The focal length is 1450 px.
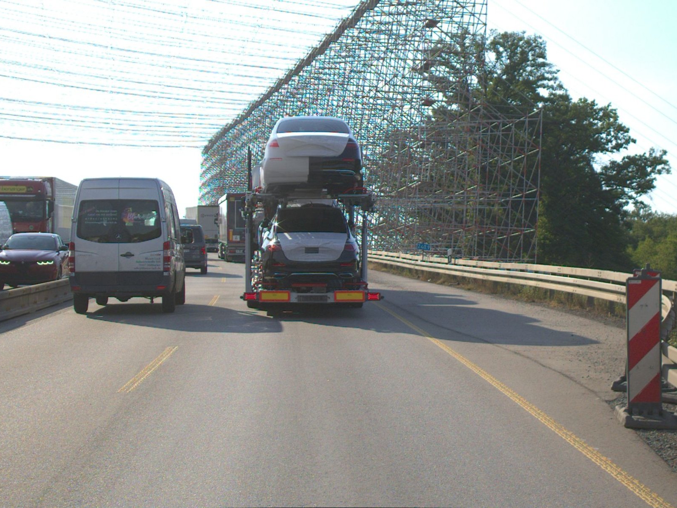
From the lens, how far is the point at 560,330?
77.6ft

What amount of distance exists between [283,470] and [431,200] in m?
62.3

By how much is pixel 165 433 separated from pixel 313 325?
526 inches

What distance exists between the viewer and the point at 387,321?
25.9 metres

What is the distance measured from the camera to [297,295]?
1038 inches

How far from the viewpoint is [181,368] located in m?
16.4

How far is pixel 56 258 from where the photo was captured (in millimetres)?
40091

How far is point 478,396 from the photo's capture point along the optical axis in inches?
551

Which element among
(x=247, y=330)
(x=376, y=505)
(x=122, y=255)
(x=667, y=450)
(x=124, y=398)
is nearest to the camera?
(x=376, y=505)

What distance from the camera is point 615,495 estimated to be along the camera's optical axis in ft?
28.7

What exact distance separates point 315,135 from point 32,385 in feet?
41.0

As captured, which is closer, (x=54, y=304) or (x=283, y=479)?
(x=283, y=479)

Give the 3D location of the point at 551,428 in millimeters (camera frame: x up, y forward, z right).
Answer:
(-1398, 11703, 1720)

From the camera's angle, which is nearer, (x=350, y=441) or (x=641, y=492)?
(x=641, y=492)

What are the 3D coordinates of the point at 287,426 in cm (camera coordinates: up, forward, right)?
(-138, 1165, -41)

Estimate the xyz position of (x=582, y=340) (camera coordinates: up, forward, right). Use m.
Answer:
(-1.28, 21.67, 3.65)

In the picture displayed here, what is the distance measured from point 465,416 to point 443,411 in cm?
40

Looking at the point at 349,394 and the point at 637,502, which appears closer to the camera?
the point at 637,502

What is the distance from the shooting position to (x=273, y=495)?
857 cm

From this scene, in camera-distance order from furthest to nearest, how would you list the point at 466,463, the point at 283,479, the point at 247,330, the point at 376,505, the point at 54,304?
1. the point at 54,304
2. the point at 247,330
3. the point at 466,463
4. the point at 283,479
5. the point at 376,505

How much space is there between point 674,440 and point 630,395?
3010mm

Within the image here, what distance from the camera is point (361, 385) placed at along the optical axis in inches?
590

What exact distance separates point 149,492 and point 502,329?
51.2 ft
